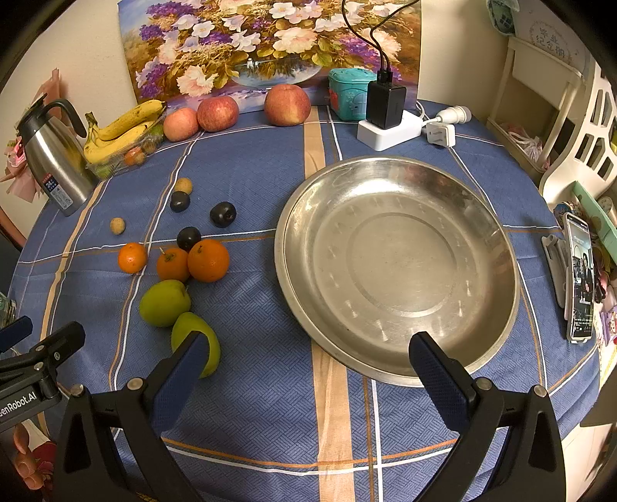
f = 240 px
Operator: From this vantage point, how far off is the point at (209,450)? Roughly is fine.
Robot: Looks like 13 cm.
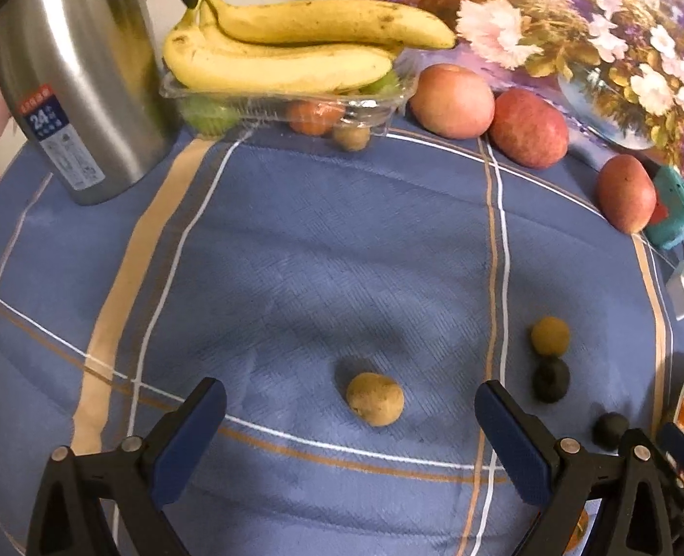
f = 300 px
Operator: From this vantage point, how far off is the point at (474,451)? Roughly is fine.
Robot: Looks like 13 cm.
